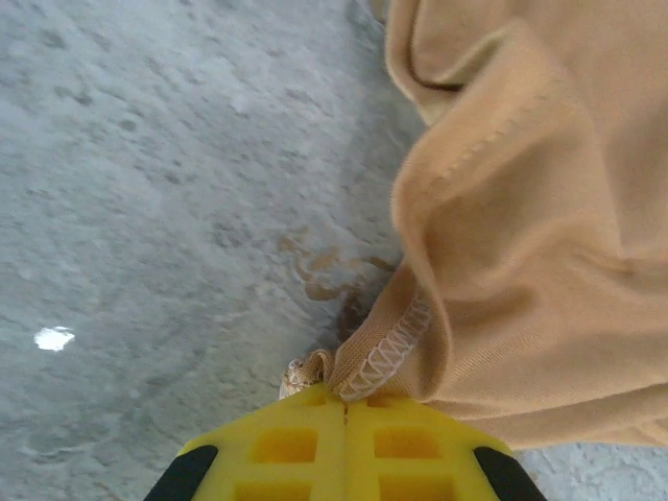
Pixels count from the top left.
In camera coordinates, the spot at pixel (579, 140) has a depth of 3.7 in.
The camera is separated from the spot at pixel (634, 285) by 4.3 in.
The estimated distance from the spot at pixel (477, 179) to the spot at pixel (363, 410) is 2.2 in.
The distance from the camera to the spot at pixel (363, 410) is 3.0 in.
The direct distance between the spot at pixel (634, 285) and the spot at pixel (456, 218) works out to 2.2 in.
